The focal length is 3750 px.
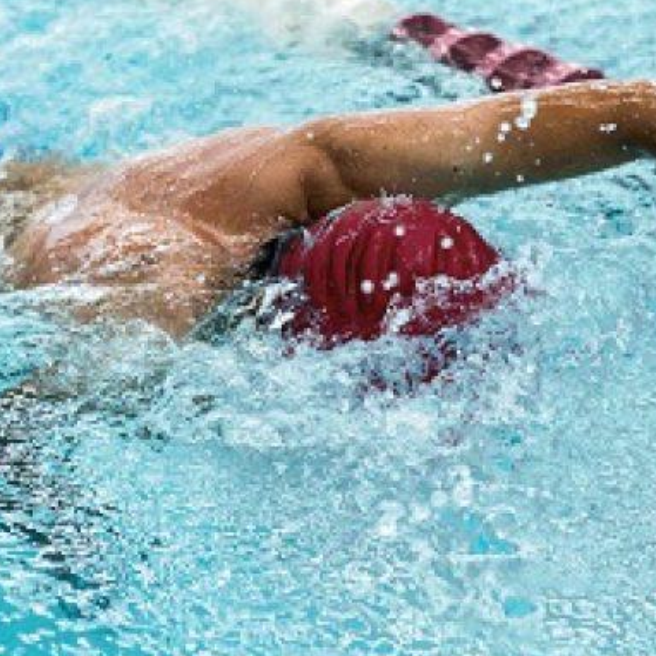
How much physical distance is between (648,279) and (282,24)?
2.26 meters

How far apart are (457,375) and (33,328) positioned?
0.76m

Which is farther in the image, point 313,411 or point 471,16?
point 471,16

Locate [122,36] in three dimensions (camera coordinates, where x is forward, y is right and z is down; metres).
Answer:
(8.27, -0.45, -0.64)

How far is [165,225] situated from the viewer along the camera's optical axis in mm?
5368

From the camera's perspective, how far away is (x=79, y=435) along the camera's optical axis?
5.26 m

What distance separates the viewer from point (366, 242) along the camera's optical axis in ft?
15.7

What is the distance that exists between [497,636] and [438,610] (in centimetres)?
10

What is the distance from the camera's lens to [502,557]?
499cm

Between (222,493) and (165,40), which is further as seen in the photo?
(165,40)

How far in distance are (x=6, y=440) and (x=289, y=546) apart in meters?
0.47

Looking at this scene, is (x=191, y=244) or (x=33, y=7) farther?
(x=33, y=7)

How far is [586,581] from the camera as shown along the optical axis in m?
4.92

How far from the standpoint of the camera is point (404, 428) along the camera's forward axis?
16.9 feet

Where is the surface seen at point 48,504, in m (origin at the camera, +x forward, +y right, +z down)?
(5.09, -0.38, 0.24)

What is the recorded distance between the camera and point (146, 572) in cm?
497

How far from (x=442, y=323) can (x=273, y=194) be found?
0.57 m

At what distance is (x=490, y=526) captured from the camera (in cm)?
508

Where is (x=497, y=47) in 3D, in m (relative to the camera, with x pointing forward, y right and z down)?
(7.67, 0.35, -0.57)

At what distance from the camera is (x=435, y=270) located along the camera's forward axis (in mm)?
4728

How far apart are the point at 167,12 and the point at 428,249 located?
382 centimetres
